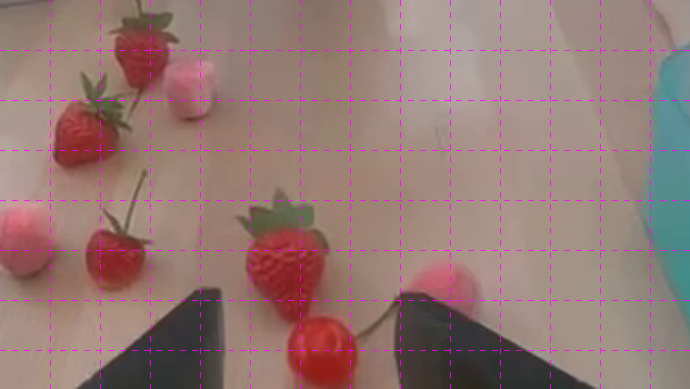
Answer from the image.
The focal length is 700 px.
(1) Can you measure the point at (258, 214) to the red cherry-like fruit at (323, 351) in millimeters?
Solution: 71 mm
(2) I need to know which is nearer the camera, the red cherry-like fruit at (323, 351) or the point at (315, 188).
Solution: the red cherry-like fruit at (323, 351)
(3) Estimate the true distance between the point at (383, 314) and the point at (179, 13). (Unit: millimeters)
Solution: 282 mm
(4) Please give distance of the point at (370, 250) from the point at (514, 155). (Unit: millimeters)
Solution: 86 mm
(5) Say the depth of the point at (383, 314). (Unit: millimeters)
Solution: 280 mm
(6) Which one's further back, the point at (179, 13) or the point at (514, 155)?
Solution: the point at (179, 13)
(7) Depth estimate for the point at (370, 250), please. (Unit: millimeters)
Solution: 304 mm
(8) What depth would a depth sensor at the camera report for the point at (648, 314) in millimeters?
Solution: 274 mm
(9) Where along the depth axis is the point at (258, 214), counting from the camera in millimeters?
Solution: 290 mm
